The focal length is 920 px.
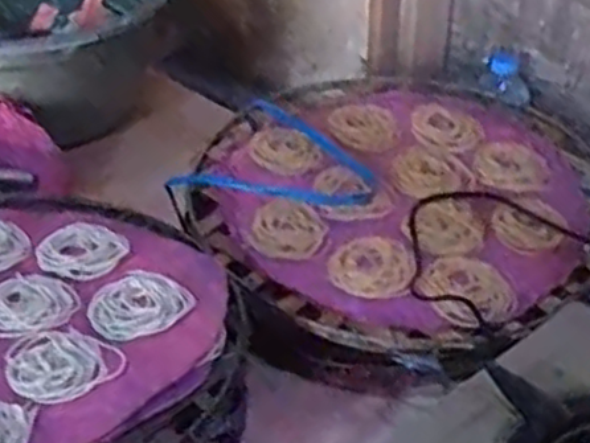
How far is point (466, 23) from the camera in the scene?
1.166m

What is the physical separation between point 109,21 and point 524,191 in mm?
566

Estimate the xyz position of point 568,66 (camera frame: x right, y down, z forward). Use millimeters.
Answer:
(321, -182, 1086)

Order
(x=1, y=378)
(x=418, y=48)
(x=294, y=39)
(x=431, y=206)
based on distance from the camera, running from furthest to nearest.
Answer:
(x=294, y=39) > (x=418, y=48) > (x=431, y=206) > (x=1, y=378)

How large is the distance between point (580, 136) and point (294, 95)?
343 mm

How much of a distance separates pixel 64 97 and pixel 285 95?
367 millimetres

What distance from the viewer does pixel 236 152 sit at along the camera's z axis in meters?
0.976

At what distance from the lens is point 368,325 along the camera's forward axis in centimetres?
78.6

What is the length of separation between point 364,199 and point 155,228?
0.205 m

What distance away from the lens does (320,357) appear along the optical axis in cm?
77.7

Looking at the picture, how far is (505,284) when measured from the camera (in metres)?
0.810

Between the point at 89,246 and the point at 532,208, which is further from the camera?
the point at 532,208

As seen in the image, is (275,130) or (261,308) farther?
(275,130)

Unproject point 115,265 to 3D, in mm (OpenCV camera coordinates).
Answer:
(-153, 37, 785)

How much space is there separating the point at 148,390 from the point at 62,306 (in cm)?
12.4

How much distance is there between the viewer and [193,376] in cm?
67.3

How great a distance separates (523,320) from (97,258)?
37.2cm

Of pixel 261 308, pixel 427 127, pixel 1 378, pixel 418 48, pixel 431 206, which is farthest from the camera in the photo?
pixel 418 48

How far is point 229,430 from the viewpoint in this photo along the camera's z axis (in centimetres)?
75.7

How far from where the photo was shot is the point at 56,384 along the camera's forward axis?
26.02 inches

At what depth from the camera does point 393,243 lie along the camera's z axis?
845 mm

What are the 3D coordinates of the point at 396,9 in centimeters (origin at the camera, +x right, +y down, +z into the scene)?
(12.0, -25.1, 109.8)

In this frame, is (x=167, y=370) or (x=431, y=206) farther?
(x=431, y=206)
